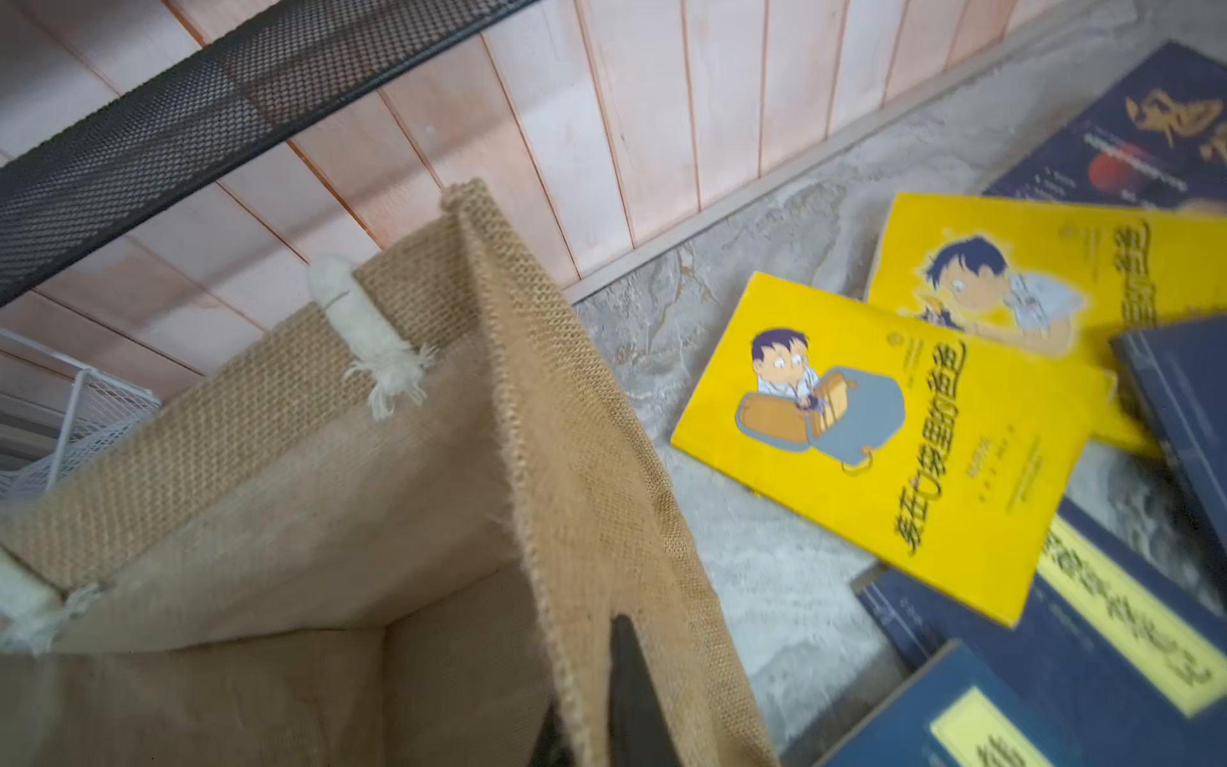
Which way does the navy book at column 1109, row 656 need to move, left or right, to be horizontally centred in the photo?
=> left
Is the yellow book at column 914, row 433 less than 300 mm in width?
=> yes
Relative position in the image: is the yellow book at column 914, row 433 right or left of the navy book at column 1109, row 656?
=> left
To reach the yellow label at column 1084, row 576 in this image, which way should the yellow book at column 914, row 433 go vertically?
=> down
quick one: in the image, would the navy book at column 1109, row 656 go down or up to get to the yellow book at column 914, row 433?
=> up
